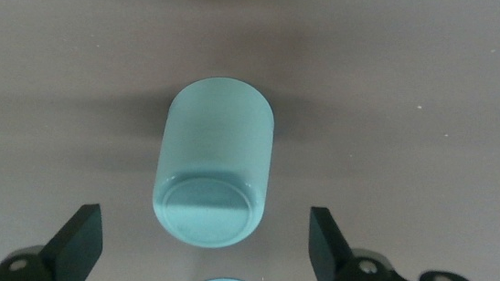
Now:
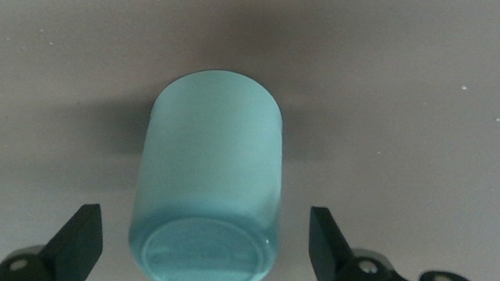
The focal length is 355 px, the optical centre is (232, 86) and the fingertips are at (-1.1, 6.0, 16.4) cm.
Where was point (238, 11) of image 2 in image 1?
[246, 32]
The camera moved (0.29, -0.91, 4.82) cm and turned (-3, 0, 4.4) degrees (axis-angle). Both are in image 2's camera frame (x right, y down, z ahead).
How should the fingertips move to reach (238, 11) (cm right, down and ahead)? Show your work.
Match in image 1: (246, 32)
Lens distortion: small
With the camera's turn undone = (246, 32) rotated by (3, 0, -4.4) degrees = (241, 12)
Shift in x = 241 - 238 = 3 px, too small to triangulate
Depth ≈ 17.0 cm
Right of the camera = (x - centre x) · depth / focal length = (238 - 232) · 17.0 / 355 = 0.3 cm
Down from the camera = (y - centre y) · depth / focal length = (11 - 86) · 17.0 / 355 = -3.6 cm
From the fingertips = (right, down, depth) - fingertips = (0.3, -3.6, 17.0) - (-1.1, 6.0, 16.4) = (1.4, -9.6, 0.6) cm
Between the fingers? no
